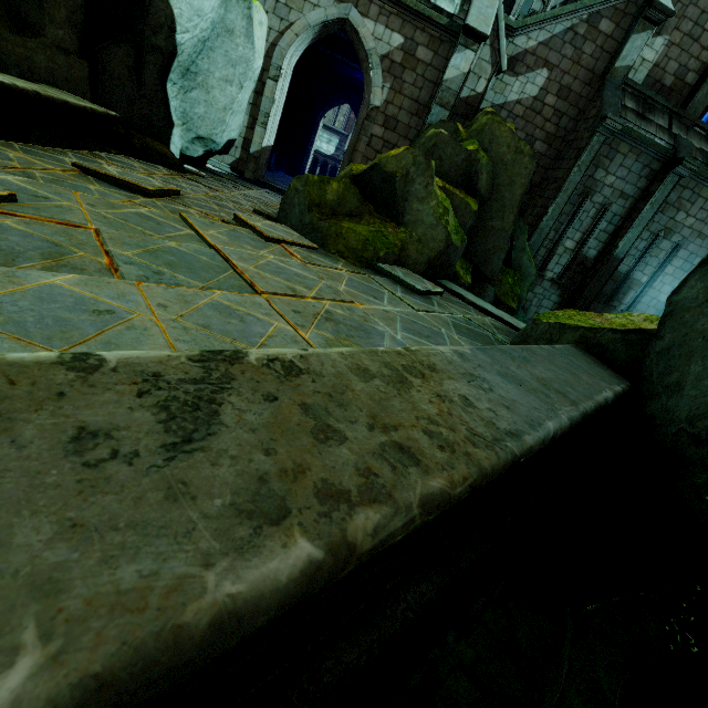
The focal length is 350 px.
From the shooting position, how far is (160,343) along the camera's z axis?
6.77 feet

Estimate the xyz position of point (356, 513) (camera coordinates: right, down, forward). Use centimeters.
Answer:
(1, 34, 75)

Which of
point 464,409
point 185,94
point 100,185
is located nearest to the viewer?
point 464,409

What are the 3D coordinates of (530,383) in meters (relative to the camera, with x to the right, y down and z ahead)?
(1.01, 0.17, 2.04)

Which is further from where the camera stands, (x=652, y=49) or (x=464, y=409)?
(x=652, y=49)

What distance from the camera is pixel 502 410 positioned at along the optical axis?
1.53m

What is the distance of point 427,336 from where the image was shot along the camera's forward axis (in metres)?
4.30

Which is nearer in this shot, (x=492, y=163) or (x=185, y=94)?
(x=185, y=94)

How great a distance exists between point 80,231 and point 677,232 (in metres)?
18.1

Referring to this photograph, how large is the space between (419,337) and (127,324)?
2.93 meters

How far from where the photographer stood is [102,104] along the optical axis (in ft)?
24.0

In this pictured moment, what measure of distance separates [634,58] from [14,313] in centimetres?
1733

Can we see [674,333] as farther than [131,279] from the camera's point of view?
Yes

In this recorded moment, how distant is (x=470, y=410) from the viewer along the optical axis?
1401 millimetres

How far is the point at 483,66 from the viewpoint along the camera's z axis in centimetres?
1136

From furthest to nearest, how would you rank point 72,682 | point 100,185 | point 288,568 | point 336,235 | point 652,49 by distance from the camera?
1. point 652,49
2. point 336,235
3. point 100,185
4. point 288,568
5. point 72,682

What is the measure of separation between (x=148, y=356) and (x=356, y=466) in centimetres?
61

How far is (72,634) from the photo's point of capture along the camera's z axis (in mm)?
425

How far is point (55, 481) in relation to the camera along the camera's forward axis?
567 millimetres

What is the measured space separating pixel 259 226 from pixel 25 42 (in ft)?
16.2

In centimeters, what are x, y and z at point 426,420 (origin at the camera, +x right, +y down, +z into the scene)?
(25, 23, 120)

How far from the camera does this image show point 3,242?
2508 millimetres

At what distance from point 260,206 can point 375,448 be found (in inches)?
345
